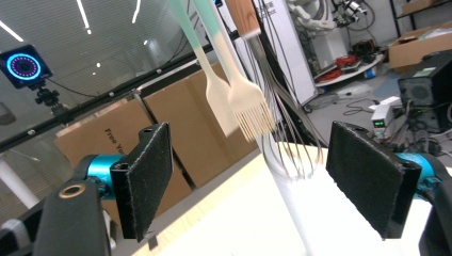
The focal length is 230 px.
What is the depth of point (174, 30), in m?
2.604
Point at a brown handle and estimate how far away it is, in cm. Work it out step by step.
Position in the image: (249, 24)
Edges: (233, 20), (254, 14)
Apparent span = √((254 − 233)² + (20 − 14)²) = 22 px
Actual span ≈ 2.0 cm
Depth = focal length × actual span / apparent span = 230 × 2.0 / 22 = 20.9 cm
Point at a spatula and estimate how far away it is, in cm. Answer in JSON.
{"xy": [216, 91], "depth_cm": 26.1}
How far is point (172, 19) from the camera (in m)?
2.581
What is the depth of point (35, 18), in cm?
202.3
